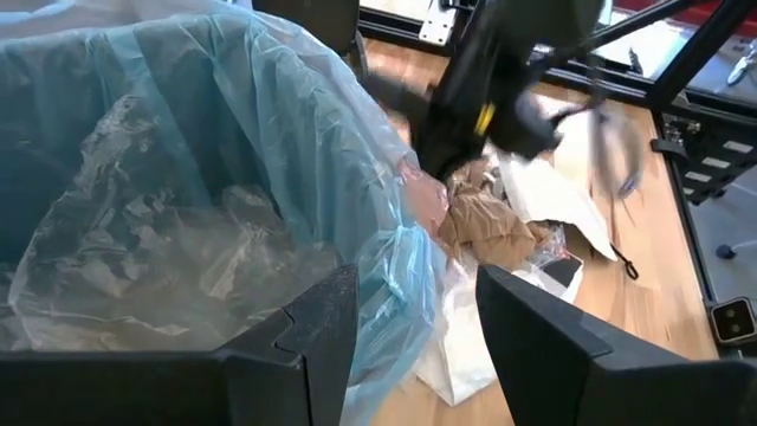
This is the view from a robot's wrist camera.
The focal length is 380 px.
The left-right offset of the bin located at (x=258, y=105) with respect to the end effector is 5.9 cm left.
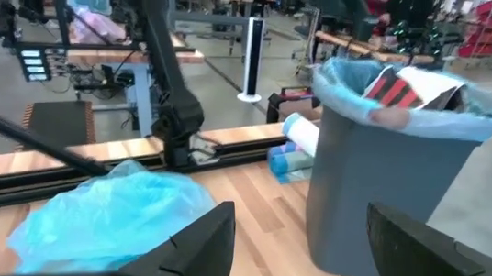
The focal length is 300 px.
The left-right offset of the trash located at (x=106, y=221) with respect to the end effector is 24.3 cm left.
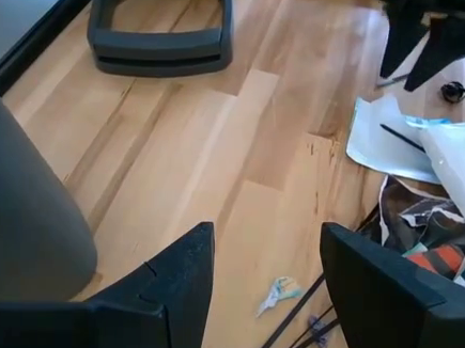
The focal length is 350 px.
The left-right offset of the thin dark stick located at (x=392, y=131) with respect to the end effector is 17.3 cm right.
